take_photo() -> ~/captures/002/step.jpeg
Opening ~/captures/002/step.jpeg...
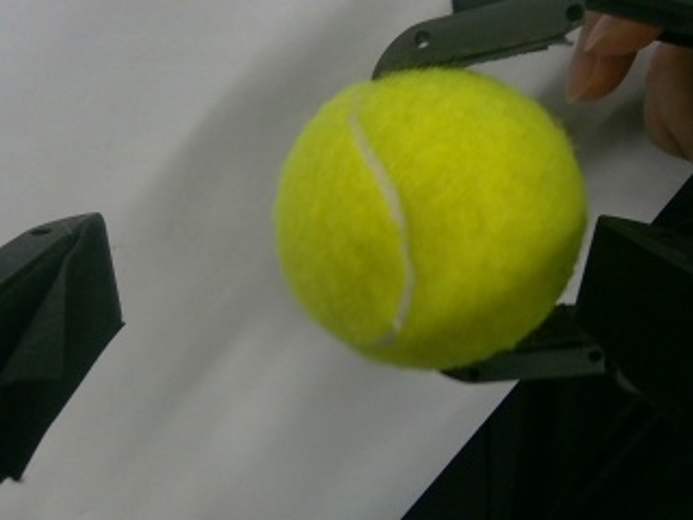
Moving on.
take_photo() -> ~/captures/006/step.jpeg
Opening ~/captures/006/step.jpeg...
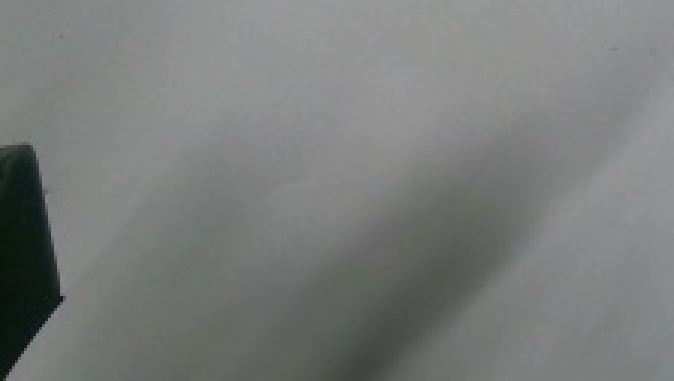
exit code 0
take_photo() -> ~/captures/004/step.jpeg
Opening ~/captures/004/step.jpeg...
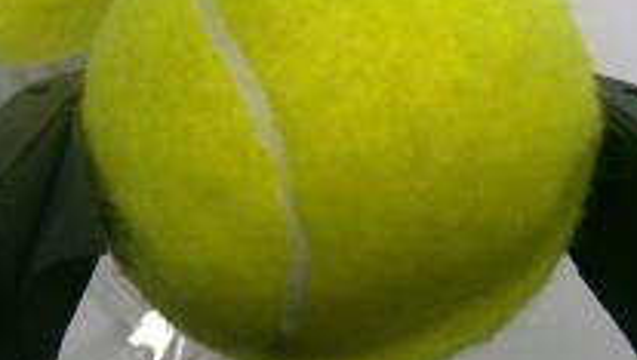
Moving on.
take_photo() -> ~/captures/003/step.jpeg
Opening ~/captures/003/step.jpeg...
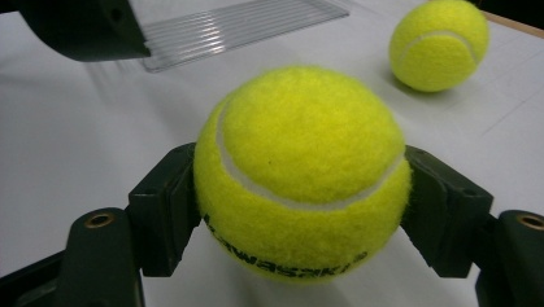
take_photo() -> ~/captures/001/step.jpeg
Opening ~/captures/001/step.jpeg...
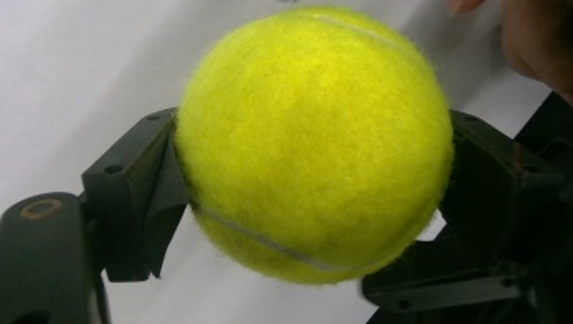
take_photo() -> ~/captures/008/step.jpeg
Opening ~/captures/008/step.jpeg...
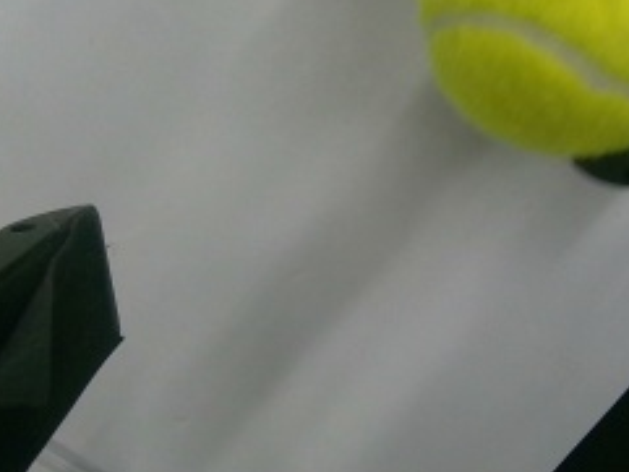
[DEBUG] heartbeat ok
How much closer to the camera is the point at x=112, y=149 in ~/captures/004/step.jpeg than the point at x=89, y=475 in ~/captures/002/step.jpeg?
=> 10.0 cm
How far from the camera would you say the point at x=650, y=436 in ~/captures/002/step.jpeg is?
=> Approximately 23.4 cm
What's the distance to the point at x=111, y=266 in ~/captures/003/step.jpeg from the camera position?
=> Approximately 4.9 cm
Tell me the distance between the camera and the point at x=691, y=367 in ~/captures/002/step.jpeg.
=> Approximately 7.2 cm
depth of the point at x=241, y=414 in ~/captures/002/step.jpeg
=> Approximately 18.9 cm
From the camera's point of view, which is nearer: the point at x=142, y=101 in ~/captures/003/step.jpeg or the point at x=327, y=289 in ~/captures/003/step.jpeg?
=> The point at x=327, y=289 in ~/captures/003/step.jpeg
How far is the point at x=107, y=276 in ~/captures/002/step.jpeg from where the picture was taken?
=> Approximately 8.6 cm
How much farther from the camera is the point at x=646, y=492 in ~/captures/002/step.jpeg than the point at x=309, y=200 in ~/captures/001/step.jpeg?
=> 16.9 cm
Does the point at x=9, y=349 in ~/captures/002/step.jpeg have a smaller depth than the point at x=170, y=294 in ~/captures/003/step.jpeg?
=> Yes
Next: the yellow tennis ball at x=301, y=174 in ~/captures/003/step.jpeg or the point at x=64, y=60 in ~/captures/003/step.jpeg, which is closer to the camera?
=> The yellow tennis ball at x=301, y=174 in ~/captures/003/step.jpeg
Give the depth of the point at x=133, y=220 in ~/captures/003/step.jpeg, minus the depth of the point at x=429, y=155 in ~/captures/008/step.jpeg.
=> -11.4 cm
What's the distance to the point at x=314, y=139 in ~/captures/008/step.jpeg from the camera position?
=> Approximately 17.6 cm
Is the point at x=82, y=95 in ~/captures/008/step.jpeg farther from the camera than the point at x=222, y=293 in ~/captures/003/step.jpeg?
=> Yes
